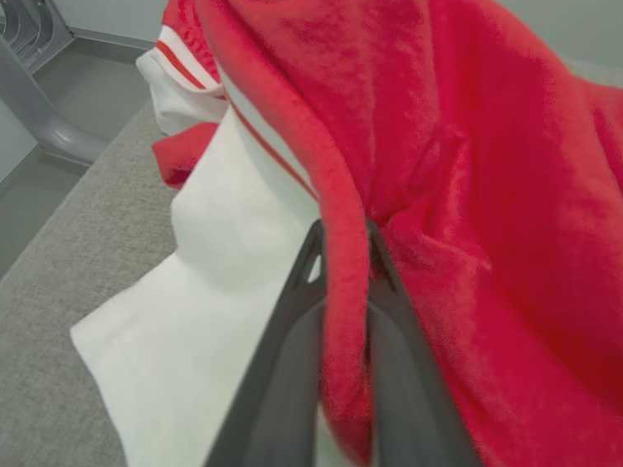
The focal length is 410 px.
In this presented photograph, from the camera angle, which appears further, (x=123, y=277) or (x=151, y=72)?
(x=151, y=72)

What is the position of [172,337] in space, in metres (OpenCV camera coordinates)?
(-0.045, 0.034, 0.137)

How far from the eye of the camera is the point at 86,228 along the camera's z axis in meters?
0.175

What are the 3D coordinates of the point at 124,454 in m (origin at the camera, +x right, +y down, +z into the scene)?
(-0.055, 0.065, 0.123)

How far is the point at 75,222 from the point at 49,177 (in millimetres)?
523

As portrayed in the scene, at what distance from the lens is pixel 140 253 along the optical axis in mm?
160

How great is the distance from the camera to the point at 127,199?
17.9 centimetres

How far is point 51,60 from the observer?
0.731 m

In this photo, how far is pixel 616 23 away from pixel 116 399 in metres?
0.574

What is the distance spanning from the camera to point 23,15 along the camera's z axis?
687 millimetres

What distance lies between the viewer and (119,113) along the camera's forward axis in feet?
2.296

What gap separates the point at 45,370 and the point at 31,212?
0.574 metres

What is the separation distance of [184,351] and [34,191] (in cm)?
59.8

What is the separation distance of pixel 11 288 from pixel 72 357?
5.2cm

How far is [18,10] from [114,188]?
744 mm

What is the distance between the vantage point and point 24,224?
60.7 centimetres

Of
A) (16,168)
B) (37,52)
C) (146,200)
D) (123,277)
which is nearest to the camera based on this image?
(123,277)

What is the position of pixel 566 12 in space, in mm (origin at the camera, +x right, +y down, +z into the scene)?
(291, -252, 430)

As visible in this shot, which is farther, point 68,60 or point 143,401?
point 68,60

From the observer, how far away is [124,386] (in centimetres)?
13.1

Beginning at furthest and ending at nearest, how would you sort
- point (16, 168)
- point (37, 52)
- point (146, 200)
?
point (37, 52) > point (16, 168) > point (146, 200)

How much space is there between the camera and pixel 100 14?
0.680 metres

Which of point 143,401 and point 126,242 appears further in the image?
point 126,242
